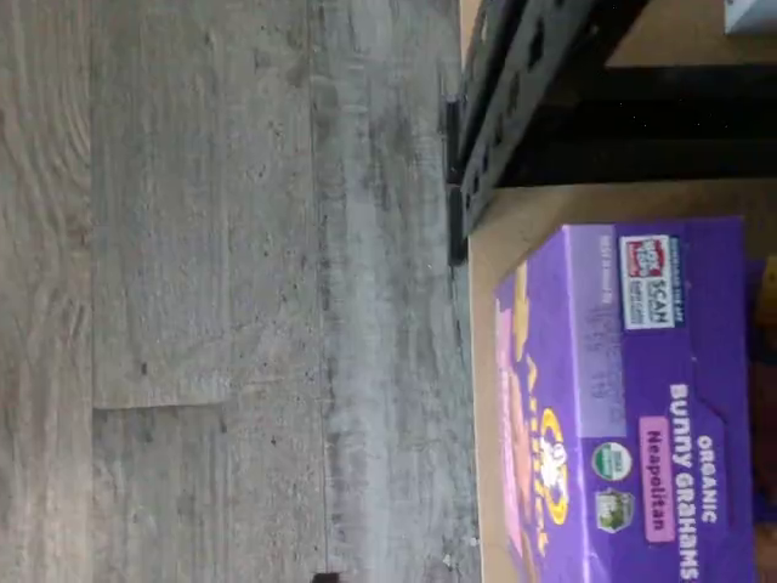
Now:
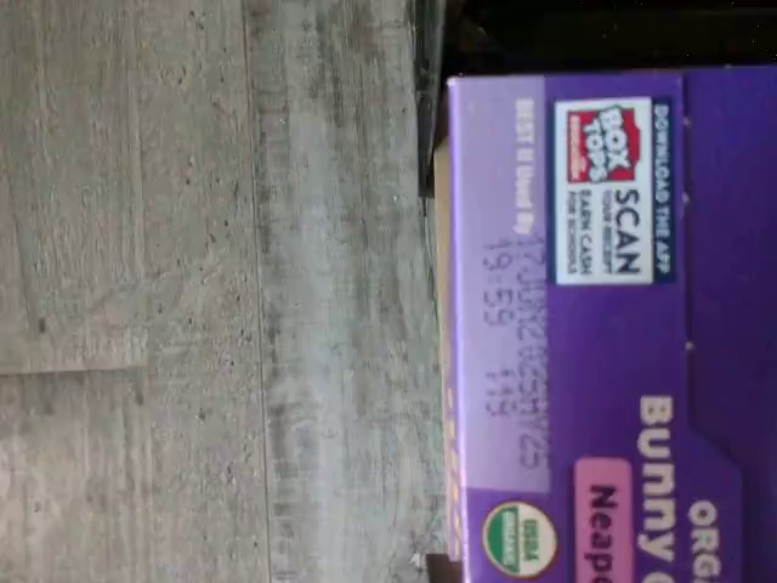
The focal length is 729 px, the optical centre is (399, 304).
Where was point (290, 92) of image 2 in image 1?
[347, 184]
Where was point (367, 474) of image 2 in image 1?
[407, 489]
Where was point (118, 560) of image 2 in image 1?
[202, 562]
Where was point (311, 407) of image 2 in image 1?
[361, 434]
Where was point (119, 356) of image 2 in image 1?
[207, 393]
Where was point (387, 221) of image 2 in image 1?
[423, 284]
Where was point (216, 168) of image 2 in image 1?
[288, 242]
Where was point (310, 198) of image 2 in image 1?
[362, 267]
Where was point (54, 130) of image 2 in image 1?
[158, 212]
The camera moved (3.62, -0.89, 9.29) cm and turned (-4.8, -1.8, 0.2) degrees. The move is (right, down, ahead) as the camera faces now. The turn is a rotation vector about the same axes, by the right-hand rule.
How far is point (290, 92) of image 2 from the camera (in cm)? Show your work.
Same point in image 1: (347, 184)
Lens distortion: small
Corrected for the turn = (347, 184) rotated by (4.8, 1.8, -0.2) degrees = (369, 121)
Disparity in x = 369 - 290 = 79 px
Pixels from centre = 369 - 399 = -30 px
Depth = (focal length · move right - pixels from centre · move ahead) / disparity = (729 · 3.62 - (-30) · 9.29) / 79 = (2638.98 - (-278.7)) / 79 = 2917.68 / 79 = 36.9 cm
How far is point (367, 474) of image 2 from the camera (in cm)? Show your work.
Same point in image 1: (407, 489)
Lens distortion: small
Corrected for the turn = (407, 489) rotated by (4.8, 1.8, -0.2) degrees = (430, 425)
Disparity in x = 430 - 367 = 63 px
Pixels from centre = 430 - 399 = 31 px
Depth = (focal length · move right - pixels from centre · move ahead) / disparity = (729 · 3.62 - 31 · 9.29) / 63 = (2638.98 - 287.99) / 63 = 2350.99 / 63 = 37.3 cm
